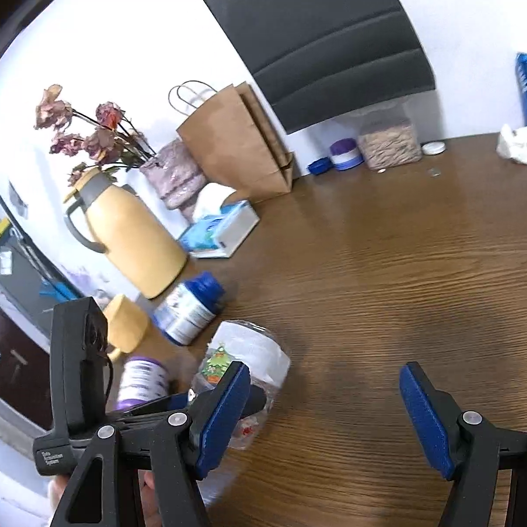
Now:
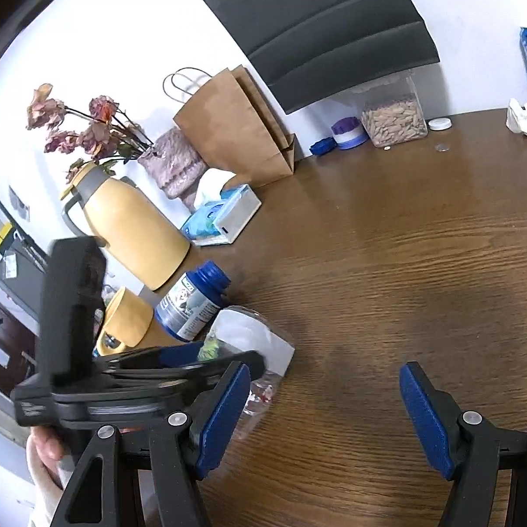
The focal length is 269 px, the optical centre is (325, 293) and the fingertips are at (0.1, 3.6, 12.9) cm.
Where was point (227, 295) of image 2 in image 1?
[222, 305]
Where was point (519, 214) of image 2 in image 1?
[506, 238]
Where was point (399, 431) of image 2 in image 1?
[387, 437]
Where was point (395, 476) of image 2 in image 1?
[381, 478]
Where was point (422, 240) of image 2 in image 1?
[412, 262]
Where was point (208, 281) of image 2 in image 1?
[205, 291]
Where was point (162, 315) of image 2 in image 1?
[159, 322]
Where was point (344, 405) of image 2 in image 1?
[335, 413]
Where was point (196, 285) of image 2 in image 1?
[193, 295]
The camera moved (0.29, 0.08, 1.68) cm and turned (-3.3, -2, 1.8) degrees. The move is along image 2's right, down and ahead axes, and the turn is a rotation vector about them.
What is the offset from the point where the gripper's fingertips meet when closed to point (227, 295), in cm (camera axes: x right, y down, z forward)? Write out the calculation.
Match in image 1: (222, 305)
Lens distortion: small
Corrected for the turn = (222, 305) rotated by (3.3, 2, -1.8) degrees = (233, 292)
Parallax in x = 233 − 227 = 6 px, too small to triangulate
Depth by eye ≈ 33.7 cm
Right of the camera ≈ -12.8 cm
Down from the camera ≈ 0.2 cm
Offset = (right, down, depth) − fingertips = (-12.8, 0.2, 33.7) − (0.1, 3.6, 12.9) = (-12.9, -3.4, 20.8) cm
If I closed now, would that point be between the fingertips? no
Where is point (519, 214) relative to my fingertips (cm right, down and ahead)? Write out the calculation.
Match in image 1: (506, 238)
Lens distortion: too large to triangulate
Depth by eye ≈ 19.5 cm
Right of the camera ≈ 18.3 cm
Down from the camera ≈ -7.4 cm
Offset = (right, down, depth) − fingertips = (18.3, -7.4, 19.5) − (0.1, 3.6, 12.9) = (18.2, -11.0, 6.6) cm
If I closed now, would that point be between the fingertips? no
